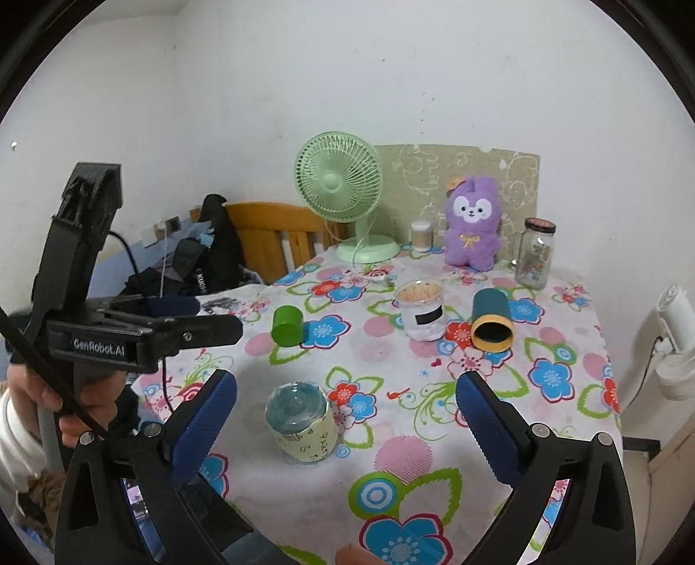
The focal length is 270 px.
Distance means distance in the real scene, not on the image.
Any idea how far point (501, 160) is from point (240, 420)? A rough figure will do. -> 73 cm
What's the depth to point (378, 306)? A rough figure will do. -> 49 cm
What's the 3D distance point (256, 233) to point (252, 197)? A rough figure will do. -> 15 cm
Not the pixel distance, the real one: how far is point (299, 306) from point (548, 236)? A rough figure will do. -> 53 cm
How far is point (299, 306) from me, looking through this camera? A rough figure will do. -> 52 cm
